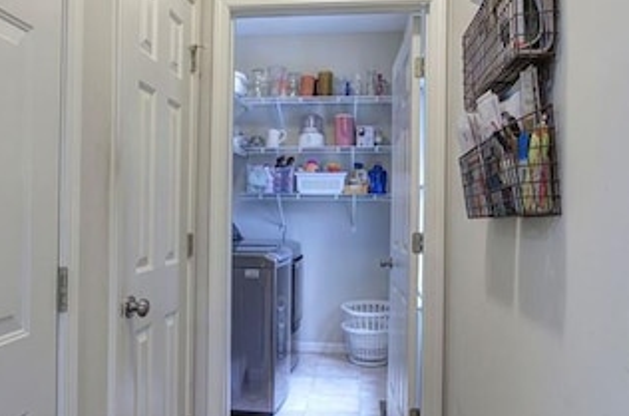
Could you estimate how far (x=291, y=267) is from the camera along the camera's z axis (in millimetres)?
3623

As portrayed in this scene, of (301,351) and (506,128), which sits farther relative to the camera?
(301,351)

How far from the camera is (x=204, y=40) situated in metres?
2.14

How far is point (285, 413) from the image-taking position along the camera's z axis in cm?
318

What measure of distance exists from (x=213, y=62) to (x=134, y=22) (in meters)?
0.59

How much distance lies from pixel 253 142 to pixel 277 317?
1546 mm

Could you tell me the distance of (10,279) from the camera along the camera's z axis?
1.03 metres

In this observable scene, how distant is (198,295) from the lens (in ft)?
7.00

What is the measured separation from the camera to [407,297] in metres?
2.27

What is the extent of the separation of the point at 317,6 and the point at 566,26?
1.34m

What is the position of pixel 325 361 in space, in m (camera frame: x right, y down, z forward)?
(0.08, 1.22, 4.29)

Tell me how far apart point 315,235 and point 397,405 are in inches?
82.3

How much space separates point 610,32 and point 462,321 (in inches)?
47.3

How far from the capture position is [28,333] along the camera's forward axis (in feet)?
3.57

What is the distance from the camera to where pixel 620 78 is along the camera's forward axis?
773 millimetres

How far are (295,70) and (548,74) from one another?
3532 mm

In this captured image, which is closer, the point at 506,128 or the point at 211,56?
the point at 506,128

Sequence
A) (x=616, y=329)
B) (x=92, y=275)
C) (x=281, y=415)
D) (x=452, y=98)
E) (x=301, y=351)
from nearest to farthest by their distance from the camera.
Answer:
(x=616, y=329) < (x=92, y=275) < (x=452, y=98) < (x=281, y=415) < (x=301, y=351)

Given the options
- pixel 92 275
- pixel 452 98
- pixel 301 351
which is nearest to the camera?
pixel 92 275

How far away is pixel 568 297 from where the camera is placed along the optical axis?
37.1 inches

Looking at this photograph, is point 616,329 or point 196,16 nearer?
point 616,329

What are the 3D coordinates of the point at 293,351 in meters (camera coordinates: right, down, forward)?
(-0.18, 1.14, 4.26)

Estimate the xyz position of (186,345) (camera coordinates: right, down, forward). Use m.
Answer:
(-0.50, 0.53, 2.06)
